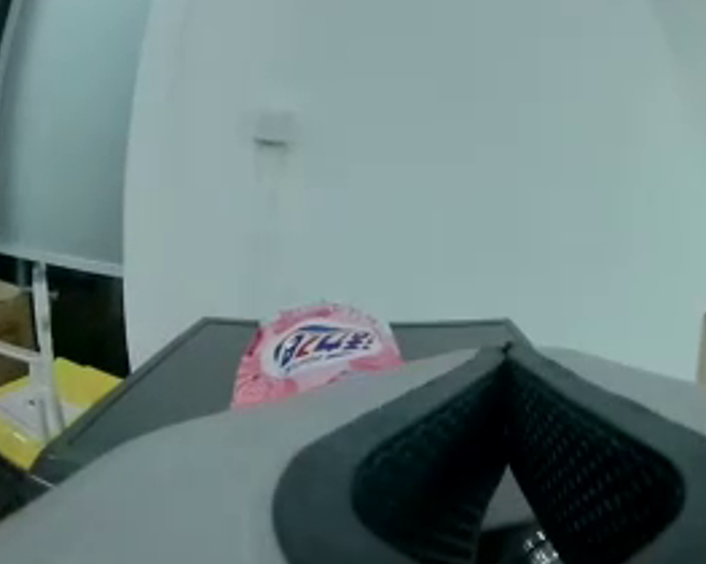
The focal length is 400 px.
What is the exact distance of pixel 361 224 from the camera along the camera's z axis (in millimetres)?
1019

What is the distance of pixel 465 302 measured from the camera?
1.055m

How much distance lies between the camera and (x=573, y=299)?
1.041 metres

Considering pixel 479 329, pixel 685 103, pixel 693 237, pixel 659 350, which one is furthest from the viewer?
pixel 659 350

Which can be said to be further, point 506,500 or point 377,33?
point 377,33

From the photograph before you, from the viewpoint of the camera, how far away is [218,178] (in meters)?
1.017

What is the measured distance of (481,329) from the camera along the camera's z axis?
766mm

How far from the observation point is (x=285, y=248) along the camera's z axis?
104.7 centimetres

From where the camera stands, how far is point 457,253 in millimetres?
1023

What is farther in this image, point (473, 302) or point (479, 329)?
point (473, 302)

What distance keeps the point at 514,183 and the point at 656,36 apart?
672 mm

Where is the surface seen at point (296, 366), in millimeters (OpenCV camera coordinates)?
(-73, 109, 565)

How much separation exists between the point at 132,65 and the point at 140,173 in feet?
1.838

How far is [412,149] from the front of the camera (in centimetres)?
96.2

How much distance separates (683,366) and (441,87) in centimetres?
118.8

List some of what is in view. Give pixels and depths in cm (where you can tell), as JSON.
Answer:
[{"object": "small silver knob", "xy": [540, 557]}, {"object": "pink detergent pouch", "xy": [312, 358], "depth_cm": 56.8}]

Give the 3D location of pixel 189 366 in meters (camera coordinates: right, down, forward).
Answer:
(-0.238, 0.127, 0.633)

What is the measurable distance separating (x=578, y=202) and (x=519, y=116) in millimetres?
294
